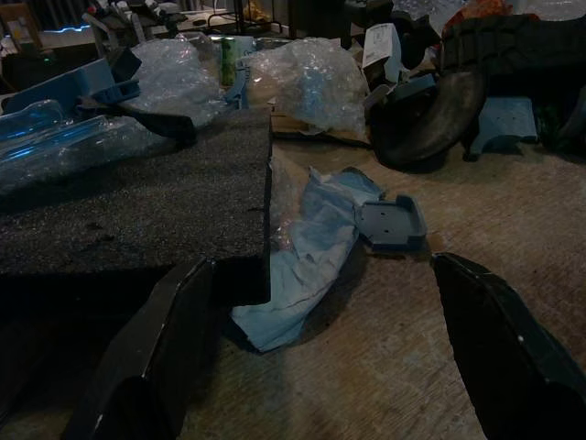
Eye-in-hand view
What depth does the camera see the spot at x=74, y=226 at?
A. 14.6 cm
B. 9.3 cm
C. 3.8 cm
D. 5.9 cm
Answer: A
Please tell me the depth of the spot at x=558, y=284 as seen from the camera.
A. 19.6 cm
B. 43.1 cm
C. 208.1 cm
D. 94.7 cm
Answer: A
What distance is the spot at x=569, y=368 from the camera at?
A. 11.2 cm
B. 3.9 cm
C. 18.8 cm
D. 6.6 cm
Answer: D
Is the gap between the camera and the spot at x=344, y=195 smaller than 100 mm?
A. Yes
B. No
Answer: B
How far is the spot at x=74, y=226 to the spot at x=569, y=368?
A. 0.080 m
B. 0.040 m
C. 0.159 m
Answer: C
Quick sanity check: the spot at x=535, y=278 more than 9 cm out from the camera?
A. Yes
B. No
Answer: A
